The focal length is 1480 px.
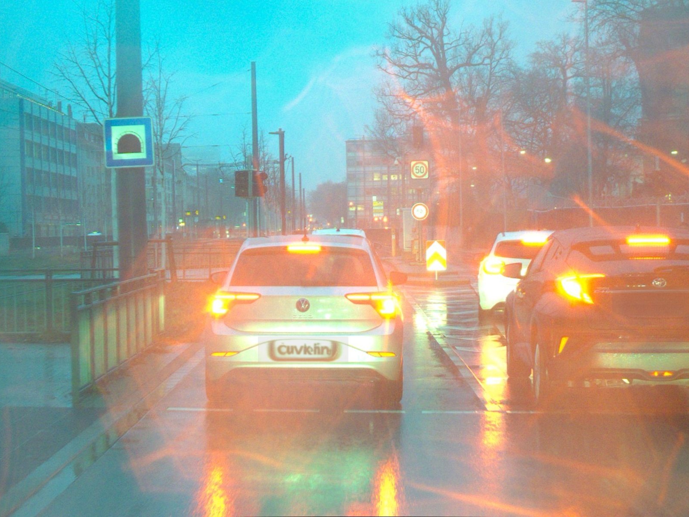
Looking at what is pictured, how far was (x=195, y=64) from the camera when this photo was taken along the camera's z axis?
1780 centimetres

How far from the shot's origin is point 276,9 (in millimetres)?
17842

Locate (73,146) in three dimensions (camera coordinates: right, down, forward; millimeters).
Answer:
(-3267, -1346, 17810)

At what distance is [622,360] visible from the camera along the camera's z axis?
11.2 metres

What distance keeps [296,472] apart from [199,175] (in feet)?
22.1

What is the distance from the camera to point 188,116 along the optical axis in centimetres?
1789

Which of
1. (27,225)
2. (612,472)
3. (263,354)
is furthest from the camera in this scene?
(27,225)

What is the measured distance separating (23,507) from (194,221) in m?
10.3

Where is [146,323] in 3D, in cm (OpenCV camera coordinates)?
(-217, 70, 1617)

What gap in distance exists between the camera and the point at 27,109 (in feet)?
57.9

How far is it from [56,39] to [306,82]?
3.03 m

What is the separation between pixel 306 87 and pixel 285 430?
7.00 metres

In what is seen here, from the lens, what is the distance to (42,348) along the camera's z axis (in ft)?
58.4

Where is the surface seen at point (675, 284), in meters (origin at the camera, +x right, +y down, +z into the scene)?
(2.53, 0.20, 11.25)

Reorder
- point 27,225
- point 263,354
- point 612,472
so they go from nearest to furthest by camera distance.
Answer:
point 612,472 → point 263,354 → point 27,225

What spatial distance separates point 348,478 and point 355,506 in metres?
0.23

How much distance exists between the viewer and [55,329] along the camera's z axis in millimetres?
21962

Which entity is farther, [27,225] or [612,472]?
[27,225]

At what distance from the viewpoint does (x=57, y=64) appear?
57.9 feet

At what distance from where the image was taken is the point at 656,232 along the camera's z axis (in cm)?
1133

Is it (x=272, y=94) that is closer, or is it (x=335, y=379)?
(x=335, y=379)

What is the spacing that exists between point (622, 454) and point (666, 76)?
9.46 ft
